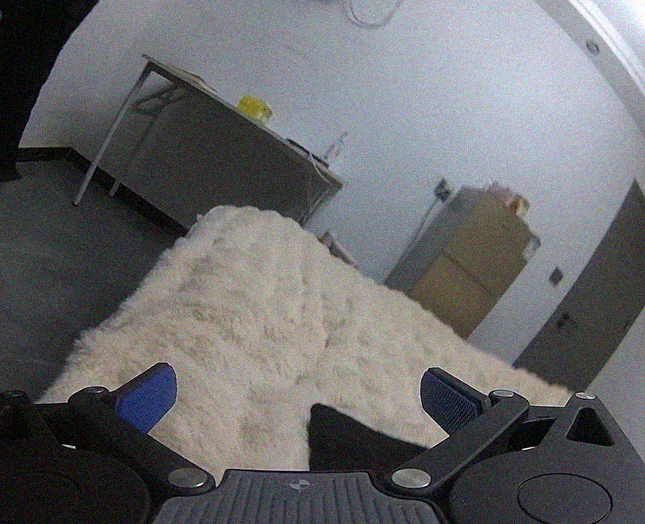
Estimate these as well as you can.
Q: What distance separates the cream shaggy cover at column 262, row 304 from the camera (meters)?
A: 0.510
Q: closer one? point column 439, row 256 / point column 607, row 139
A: point column 439, row 256
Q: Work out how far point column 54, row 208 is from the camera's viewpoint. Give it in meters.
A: 1.294
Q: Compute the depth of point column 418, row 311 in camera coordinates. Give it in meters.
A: 1.089
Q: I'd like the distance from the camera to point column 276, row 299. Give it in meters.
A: 0.565
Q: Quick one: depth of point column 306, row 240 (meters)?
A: 1.076
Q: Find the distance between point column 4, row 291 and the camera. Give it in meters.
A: 0.777
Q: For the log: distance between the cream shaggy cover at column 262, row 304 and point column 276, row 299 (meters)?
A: 0.057
